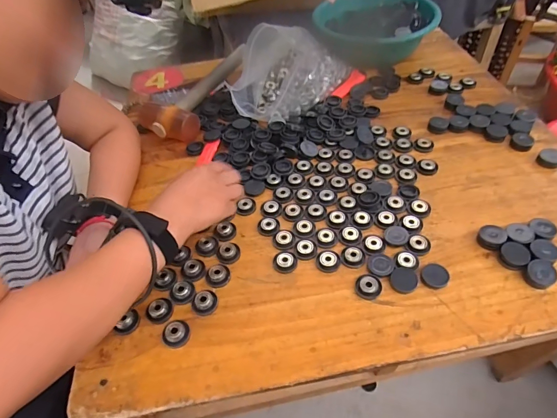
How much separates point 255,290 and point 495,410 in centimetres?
66.7

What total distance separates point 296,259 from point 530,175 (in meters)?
0.384

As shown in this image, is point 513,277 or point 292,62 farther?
point 292,62

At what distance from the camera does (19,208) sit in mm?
487

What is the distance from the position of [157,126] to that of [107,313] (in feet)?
1.319

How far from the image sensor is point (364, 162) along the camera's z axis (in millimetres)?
611

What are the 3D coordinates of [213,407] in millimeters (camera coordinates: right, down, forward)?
(-90, 277, 516)

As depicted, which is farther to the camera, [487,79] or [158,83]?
[158,83]

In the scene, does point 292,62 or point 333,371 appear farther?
point 292,62

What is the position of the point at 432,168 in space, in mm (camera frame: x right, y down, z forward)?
(243, -64, 585)

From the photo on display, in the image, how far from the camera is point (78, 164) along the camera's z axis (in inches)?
24.91

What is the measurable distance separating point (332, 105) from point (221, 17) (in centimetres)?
55.8

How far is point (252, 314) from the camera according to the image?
0.458 m

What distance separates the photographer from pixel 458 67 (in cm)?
78.7

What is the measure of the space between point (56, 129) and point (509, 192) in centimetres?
68.2

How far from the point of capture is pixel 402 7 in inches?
33.37

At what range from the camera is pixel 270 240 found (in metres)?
0.527

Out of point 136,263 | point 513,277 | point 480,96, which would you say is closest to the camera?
point 136,263

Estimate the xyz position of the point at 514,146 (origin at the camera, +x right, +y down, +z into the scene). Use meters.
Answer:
(0.388, -0.104, 0.609)

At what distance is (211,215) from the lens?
45.0 centimetres

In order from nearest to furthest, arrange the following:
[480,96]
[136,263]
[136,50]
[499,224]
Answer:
[136,263] → [499,224] → [480,96] → [136,50]

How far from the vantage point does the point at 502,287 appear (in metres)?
0.454

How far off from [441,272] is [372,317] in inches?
4.24
